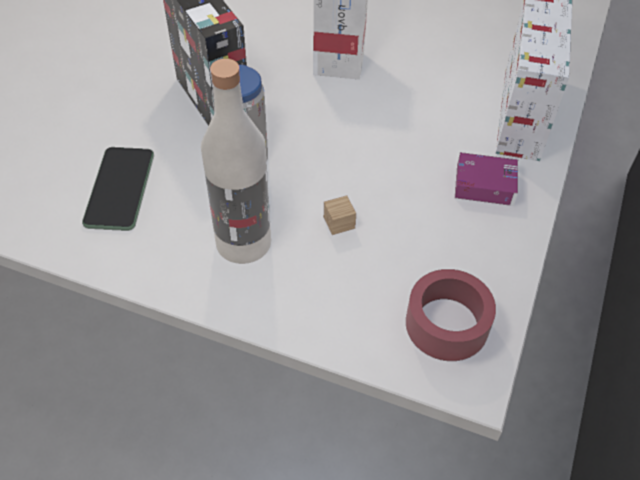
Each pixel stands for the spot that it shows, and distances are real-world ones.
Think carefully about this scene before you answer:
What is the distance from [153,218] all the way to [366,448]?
29.16 inches

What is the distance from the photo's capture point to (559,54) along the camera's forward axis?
1.05m

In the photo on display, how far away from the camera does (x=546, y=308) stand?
1.77 m

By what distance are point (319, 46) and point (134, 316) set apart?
82.9 centimetres

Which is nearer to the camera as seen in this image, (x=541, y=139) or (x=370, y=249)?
(x=370, y=249)

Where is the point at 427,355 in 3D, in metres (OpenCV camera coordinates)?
(0.132, 0.142, 0.944)

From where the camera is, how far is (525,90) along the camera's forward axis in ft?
3.45

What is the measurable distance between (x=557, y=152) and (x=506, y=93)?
0.12 metres

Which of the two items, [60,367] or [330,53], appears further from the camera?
[60,367]

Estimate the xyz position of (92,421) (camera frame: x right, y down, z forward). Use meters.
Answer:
(-0.471, 0.376, 1.584)

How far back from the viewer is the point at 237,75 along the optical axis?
80.9 centimetres

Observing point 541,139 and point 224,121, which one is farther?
point 541,139

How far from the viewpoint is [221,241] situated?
1.00m

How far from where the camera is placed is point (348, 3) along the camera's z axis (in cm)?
114.2

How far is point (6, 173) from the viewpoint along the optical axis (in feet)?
3.67

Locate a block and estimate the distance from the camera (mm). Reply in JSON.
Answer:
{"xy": [339, 215], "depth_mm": 1033}

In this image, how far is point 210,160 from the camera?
0.88 metres

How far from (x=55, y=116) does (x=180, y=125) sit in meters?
0.20
